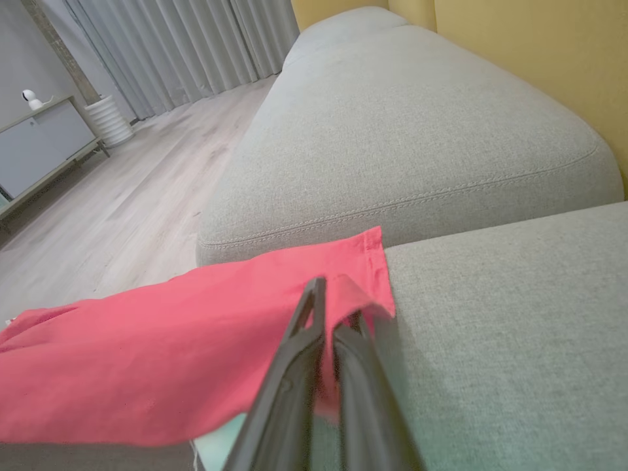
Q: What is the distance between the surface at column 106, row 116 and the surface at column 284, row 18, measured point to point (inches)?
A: Approximately 71.9 inches.
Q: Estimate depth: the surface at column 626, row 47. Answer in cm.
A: Approximately 34.2 centimetres.
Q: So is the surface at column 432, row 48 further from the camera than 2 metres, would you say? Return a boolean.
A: False
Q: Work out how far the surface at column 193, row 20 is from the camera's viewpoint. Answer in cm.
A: Approximately 314.0 centimetres.
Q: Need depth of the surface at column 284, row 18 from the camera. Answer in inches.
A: Approximately 121.9 inches.
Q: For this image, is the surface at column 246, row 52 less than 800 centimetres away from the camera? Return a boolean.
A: True
